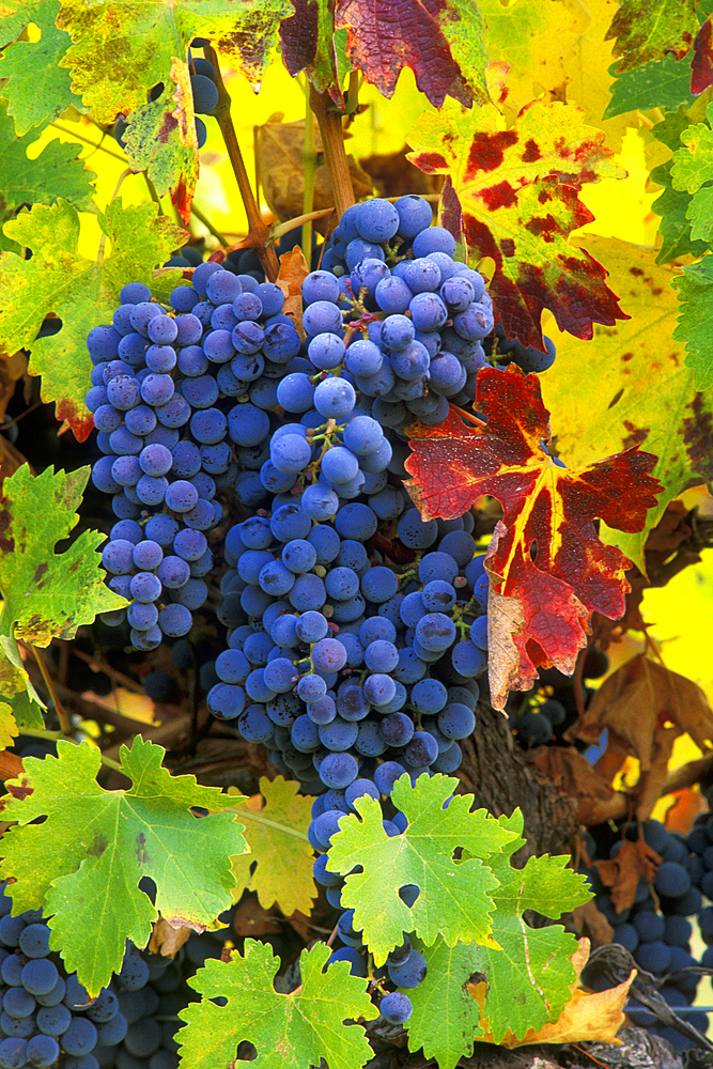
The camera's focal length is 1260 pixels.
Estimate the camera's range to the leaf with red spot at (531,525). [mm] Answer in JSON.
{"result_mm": 457}
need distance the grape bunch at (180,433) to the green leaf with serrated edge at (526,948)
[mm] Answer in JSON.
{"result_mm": 229}
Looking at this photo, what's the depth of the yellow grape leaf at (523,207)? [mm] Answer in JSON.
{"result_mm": 483}
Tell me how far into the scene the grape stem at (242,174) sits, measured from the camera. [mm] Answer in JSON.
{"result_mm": 497}
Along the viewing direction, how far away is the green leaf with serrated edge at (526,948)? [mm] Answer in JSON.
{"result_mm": 465}
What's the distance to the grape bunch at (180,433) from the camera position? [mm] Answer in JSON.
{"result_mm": 462}
